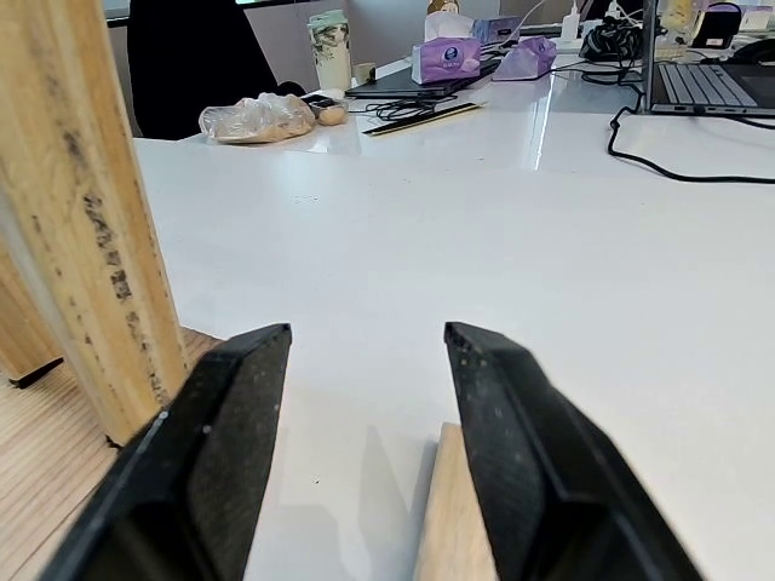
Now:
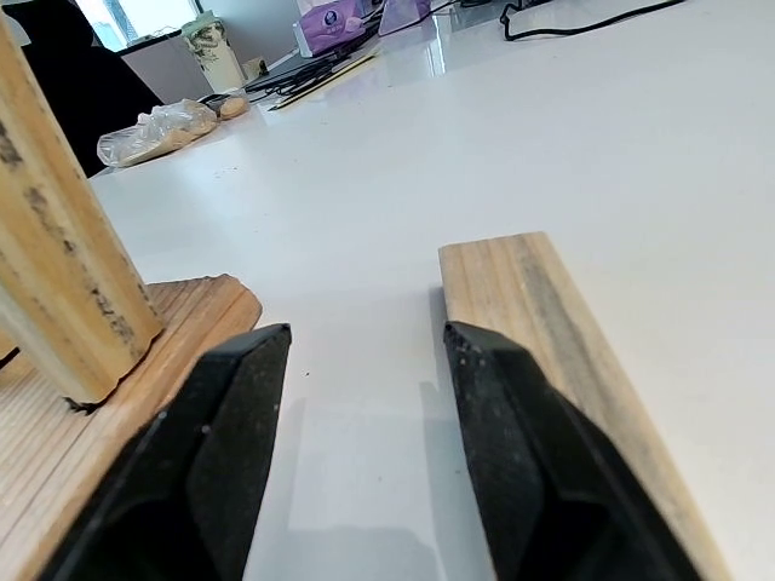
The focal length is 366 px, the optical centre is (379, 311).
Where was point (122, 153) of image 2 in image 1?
[221, 130]
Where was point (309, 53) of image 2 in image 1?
[419, 80]
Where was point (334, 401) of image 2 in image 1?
[331, 522]
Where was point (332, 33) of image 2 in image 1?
[447, 68]
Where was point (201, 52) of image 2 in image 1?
[320, 48]
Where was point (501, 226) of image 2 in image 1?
hidden
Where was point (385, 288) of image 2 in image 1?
[407, 413]
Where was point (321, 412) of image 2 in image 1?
[317, 528]
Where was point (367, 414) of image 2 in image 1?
[353, 551]
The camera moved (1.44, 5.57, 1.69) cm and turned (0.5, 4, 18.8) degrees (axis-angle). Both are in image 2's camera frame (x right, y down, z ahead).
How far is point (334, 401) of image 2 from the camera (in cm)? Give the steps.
Same point in image 1: (331, 522)
Lens distortion: small
With the camera's turn undone = (331, 522) rotated by (-0.5, -4, -18.8) degrees = (377, 536)
Parallax in y = 536 - 401 = 135 px
Pixels from centre = 536 - 311 = 225 px
Depth = (focal length * move down - pixels from centre * move ahead) / parallax = (366 * 5.57 - 225 * 1.69) / 135 = (2038.62 - 380.25) / 135 = 1658.37 / 135 = 12.3 cm
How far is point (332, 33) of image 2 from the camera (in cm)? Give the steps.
Same point in image 1: (447, 68)
Lens distortion: small
With the camera's turn undone = (447, 68) rotated by (-0.5, -4, -18.8) degrees = (341, 68)
Parallax in y = 68 - 33 = 35 px
Pixels from centre = 68 - 311 = -243 px
Depth = (focal length * move down - pixels from centre * move ahead) / parallax = (366 * 5.57 - (-243) * 1.69) / 35 = (2038.62 - (-410.67)) / 35 = 2449.29 / 35 = 70.0 cm
